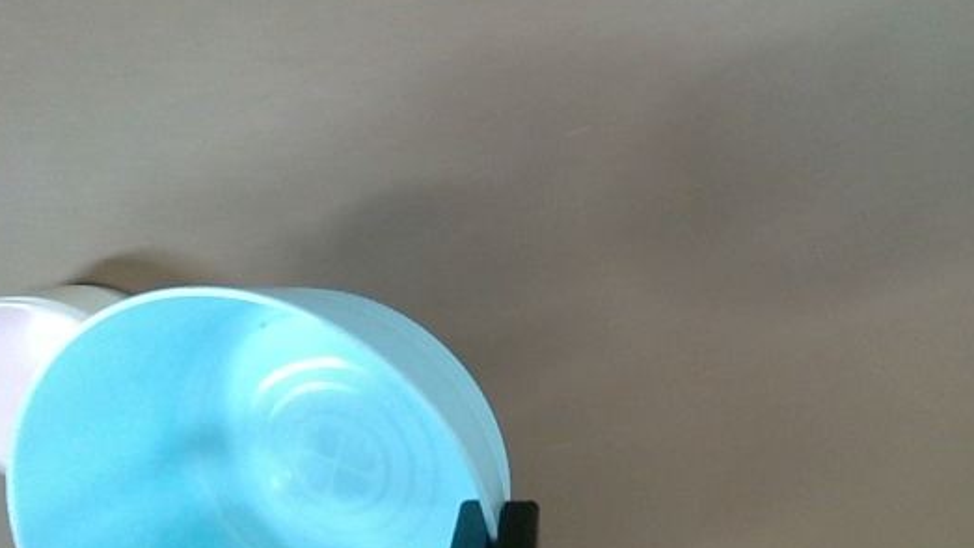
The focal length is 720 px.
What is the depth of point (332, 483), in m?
0.204
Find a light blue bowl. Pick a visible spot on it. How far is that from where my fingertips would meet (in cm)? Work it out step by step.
Where the fingertips would meet: at (499, 539), depth ≈ 16.4 cm
Light blue bowl: at (233, 455), depth ≈ 20.1 cm
Forward = object depth - fingertip depth = 20.1 - 16.4 = 3.7 cm
Right of the fingertips ≈ -7.7 cm
Down from the fingertips ≈ -1.0 cm
Total distance = sqrt(forward^2 + right^2 + down^2) = sqrt(3.7^2 + (-7.7)^2 + (-1.0)^2) = 8.6 cm
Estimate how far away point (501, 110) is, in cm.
33.7
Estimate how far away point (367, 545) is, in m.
0.205
